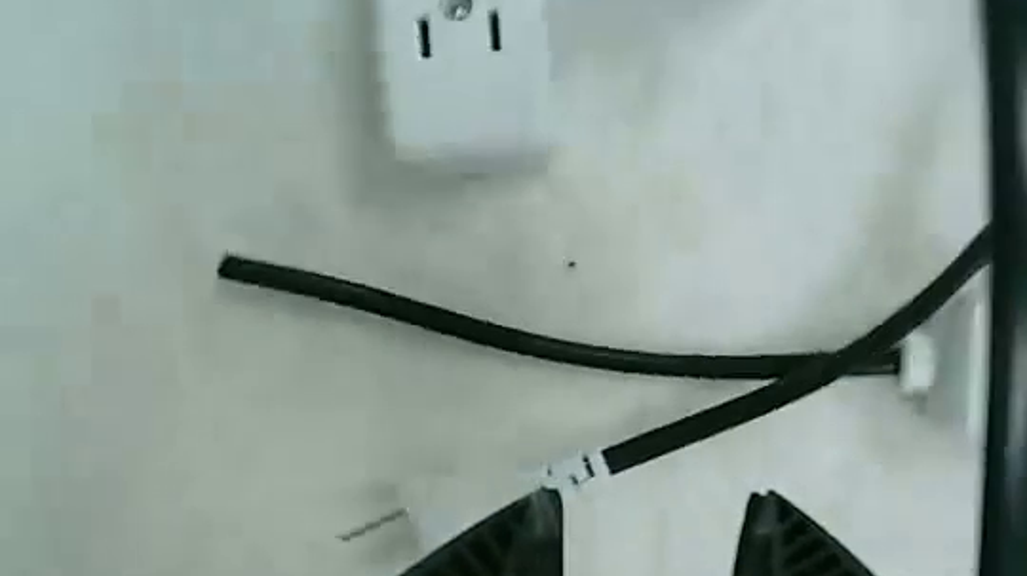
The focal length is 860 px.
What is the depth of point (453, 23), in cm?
14.6
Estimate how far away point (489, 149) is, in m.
0.15
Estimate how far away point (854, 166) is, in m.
0.16
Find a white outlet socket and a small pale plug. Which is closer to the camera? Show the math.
White outlet socket: at (459, 46), depth: about 14.6 cm
Small pale plug: at (409, 519), depth: about 17.4 cm
Compare the depths: 14.6 < 17.4
Closer: white outlet socket
